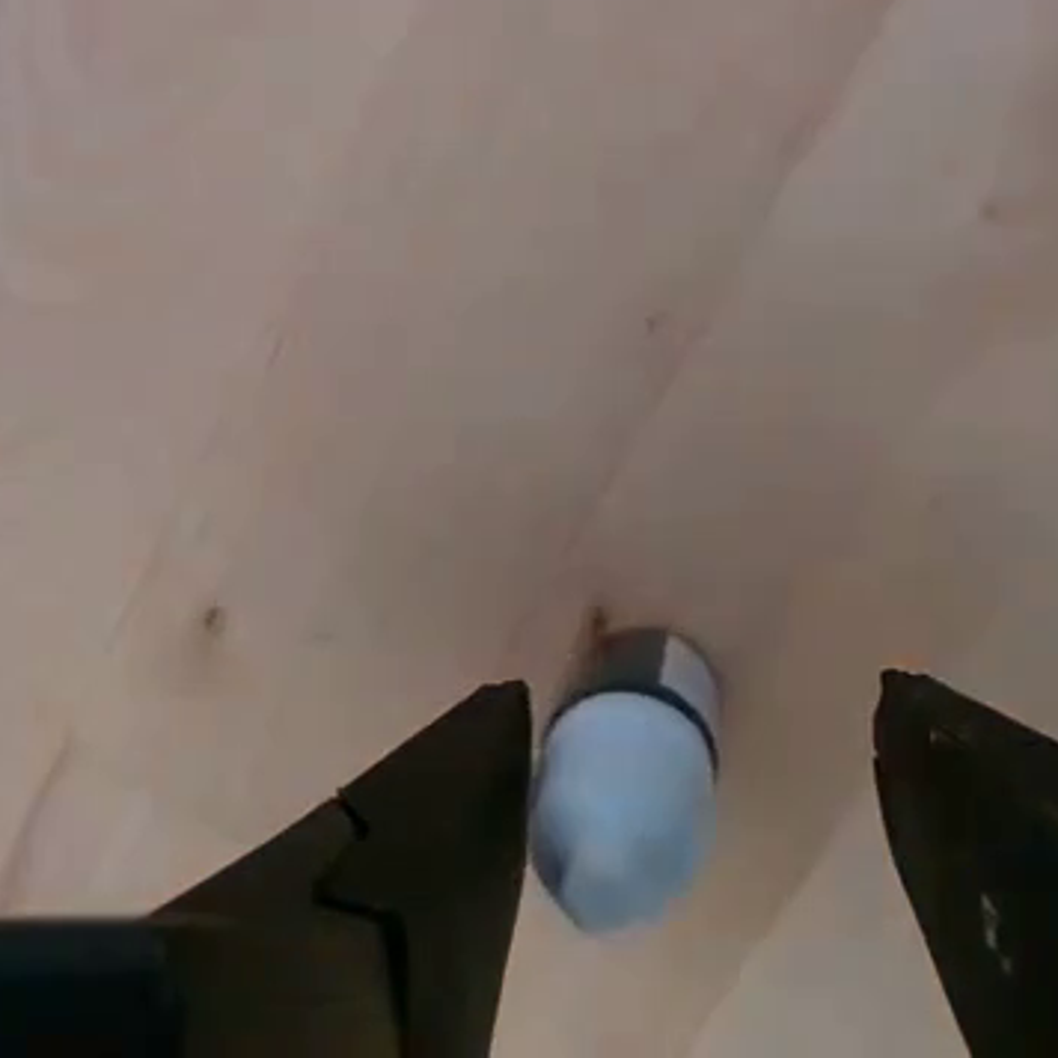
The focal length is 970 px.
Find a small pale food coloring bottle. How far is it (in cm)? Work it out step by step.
Location: (622, 789)
Endpoints: (536, 772), (714, 788)
Size in the image = sqrt((714 - 536)**2 + (788 - 772)**2) = 179 px
Real size ~ 1.7 cm
Depth = focal length * real size / size in the image = 970 * 1.7 / 179 = 9.2 cm
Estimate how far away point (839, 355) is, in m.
0.111
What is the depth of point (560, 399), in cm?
11.6
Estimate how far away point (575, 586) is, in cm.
11.9
